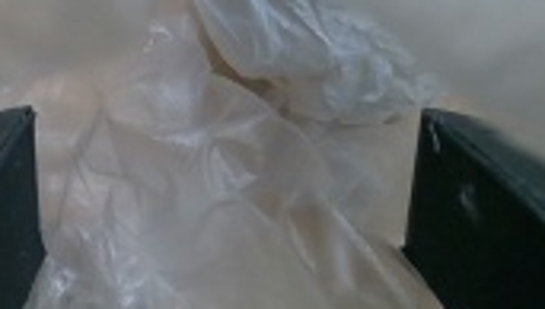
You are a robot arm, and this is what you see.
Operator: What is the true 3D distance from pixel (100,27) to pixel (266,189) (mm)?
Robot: 43 mm
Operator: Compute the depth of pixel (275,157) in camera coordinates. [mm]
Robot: 104 mm
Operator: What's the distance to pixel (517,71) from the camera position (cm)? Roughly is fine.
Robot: 15 cm
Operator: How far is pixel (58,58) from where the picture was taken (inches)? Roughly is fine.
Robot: 4 in
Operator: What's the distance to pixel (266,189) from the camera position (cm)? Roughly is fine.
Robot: 10 cm
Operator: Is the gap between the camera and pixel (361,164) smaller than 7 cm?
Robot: no
